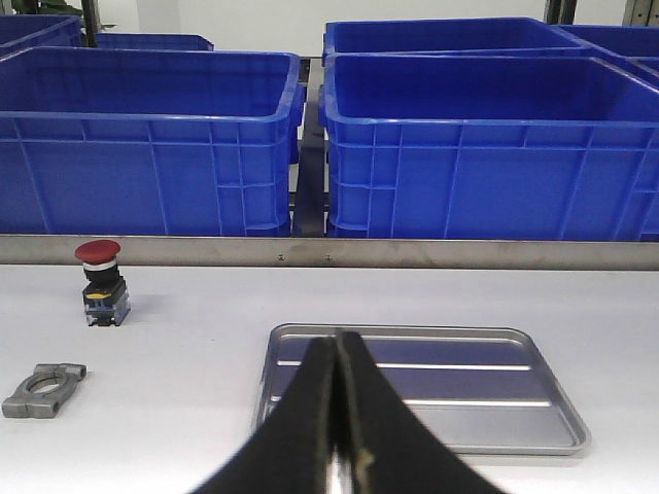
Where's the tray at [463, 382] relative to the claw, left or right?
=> Right
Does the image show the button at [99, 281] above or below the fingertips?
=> Above
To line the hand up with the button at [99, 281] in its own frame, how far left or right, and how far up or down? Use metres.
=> 0.214 metres to the left; 0.134 metres down
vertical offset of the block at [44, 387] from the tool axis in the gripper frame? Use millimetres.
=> 183 millimetres down
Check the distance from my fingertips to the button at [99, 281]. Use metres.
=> Around 0.412 metres
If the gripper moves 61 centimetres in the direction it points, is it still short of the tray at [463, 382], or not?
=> No
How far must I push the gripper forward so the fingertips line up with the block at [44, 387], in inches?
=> Around 9.3 inches
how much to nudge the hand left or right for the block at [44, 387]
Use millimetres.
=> 227 millimetres to the left
